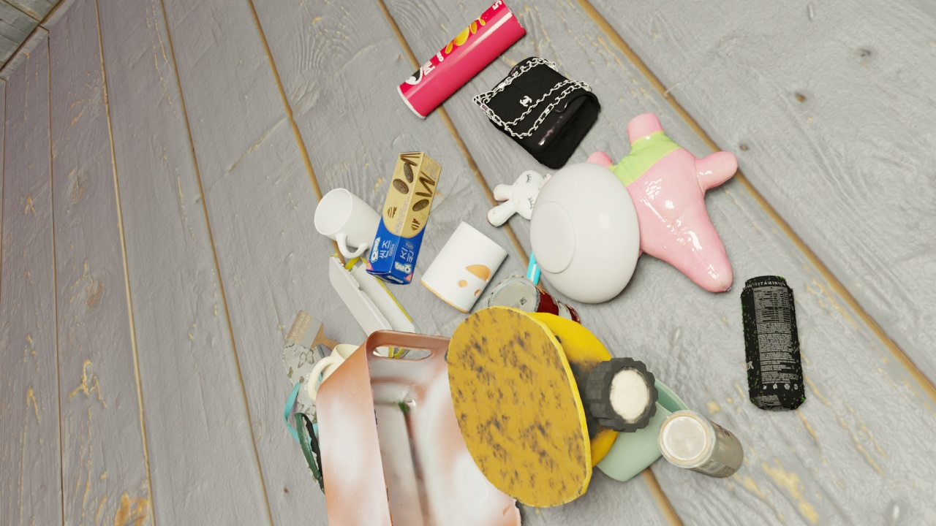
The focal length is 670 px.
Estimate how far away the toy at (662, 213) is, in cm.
80.3
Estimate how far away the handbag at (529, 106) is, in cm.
95.5
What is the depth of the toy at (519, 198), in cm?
95.7
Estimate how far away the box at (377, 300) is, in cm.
104.7
